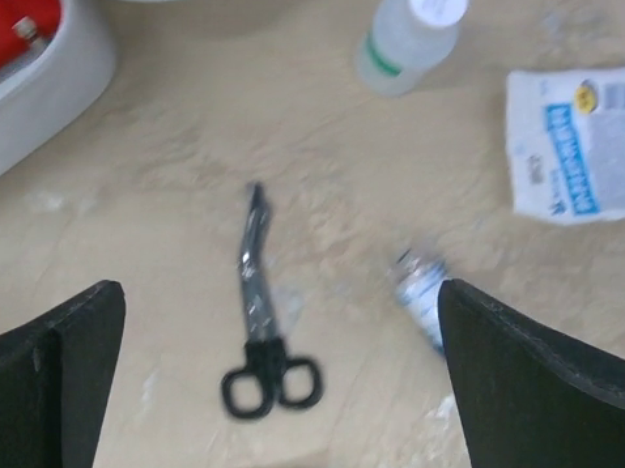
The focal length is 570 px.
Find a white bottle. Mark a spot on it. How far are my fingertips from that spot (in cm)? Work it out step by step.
Where the fingertips would meet: at (280, 291), depth ≈ 15.0 cm
White bottle: at (408, 43), depth ≈ 28.8 cm
Forward = object depth − fingertip depth = 28.8 − 15.0 = 13.8 cm
Right of the fingertips ≈ 6.4 cm
Down from the fingertips ≈ -11.1 cm
Distance = √(forward² + right² + down²) = √(13.8² + 6.4² + (-11.1)²) = 18.8 cm
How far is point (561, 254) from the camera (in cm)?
36.6
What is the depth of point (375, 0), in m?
0.367
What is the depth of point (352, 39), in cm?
36.5
